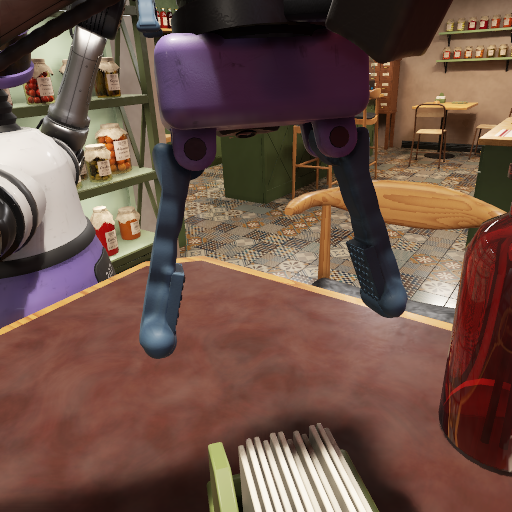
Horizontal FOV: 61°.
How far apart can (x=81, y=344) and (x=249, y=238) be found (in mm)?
3362

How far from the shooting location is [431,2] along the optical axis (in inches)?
4.37

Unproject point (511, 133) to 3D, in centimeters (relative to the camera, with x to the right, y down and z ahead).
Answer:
(165.2, -79.2, 281.0)

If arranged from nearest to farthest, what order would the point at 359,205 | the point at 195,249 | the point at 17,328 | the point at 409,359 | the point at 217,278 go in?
the point at 359,205, the point at 409,359, the point at 17,328, the point at 217,278, the point at 195,249

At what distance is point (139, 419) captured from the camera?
372 millimetres

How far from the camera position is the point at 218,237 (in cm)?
388.3

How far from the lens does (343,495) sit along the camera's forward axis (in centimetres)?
19.7

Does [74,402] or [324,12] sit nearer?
[324,12]

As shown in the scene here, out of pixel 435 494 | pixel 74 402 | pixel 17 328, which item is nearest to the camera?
pixel 435 494

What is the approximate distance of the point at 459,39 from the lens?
6.410 m

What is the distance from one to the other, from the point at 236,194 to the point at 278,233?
1.221 metres

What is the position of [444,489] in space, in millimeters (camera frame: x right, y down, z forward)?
(130, 161, 299)

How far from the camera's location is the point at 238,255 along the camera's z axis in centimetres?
349.5

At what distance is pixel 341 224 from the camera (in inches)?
159.75

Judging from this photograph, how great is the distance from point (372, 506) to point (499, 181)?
296.1 cm

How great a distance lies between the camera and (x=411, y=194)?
3.690 feet

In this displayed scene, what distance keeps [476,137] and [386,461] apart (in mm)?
7482

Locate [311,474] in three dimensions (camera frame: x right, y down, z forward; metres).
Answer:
(0.027, 0.106, 0.211)

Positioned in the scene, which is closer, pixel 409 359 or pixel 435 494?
pixel 435 494

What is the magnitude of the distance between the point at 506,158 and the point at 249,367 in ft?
9.198

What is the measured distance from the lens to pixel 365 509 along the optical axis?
196 millimetres

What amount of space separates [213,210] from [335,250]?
5.326 feet

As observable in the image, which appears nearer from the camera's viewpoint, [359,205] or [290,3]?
[290,3]
